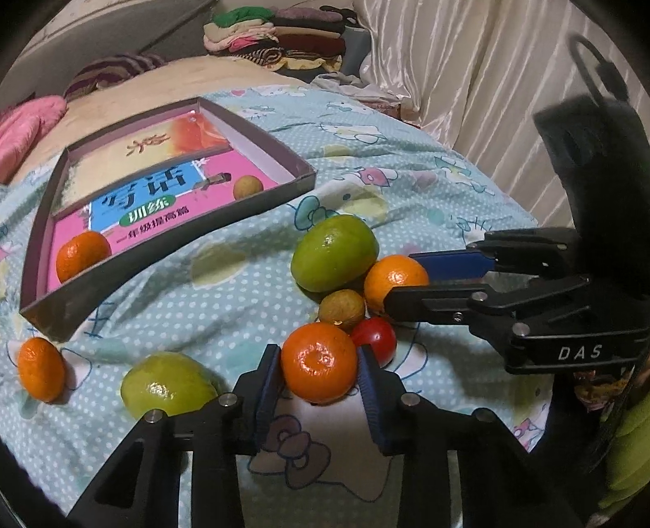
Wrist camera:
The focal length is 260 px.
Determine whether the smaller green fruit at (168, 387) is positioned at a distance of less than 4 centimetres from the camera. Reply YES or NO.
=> NO
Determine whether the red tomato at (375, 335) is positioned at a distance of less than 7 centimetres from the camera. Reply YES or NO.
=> NO
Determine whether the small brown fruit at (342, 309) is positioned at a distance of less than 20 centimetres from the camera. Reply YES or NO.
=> YES
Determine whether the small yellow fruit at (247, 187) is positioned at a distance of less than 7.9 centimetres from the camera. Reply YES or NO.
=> NO
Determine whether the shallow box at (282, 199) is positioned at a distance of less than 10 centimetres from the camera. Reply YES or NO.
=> NO
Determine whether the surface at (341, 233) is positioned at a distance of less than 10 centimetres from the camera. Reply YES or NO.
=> NO
